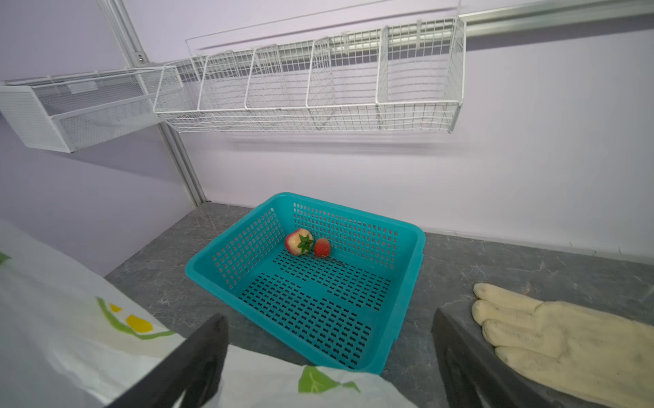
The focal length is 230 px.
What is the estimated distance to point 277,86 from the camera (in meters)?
0.53

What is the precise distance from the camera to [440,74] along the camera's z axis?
416mm

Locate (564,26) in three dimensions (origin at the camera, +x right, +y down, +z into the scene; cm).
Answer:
(34.9, -23.7, 34.1)

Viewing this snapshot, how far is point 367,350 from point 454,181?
0.37 meters

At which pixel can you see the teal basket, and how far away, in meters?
[407, 282], 0.319 meters

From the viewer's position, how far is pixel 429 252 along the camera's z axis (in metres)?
0.50

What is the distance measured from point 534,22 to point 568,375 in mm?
456

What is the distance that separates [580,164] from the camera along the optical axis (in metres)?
0.42

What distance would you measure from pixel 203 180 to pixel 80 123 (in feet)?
1.24

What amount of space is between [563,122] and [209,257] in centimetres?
66.6

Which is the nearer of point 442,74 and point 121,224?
point 442,74

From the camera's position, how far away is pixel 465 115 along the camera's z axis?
0.44 metres

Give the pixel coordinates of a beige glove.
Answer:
(566, 346)

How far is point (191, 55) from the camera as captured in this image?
0.56 m

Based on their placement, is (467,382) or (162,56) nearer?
(467,382)

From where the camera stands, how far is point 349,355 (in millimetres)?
347

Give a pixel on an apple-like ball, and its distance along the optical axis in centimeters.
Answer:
[299, 241], 50.1 centimeters

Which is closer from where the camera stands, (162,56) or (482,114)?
(482,114)

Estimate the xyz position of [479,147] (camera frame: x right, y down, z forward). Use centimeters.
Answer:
(29.6, -9.2, 45.8)

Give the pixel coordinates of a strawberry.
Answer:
[322, 247]

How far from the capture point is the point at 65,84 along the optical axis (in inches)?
18.82
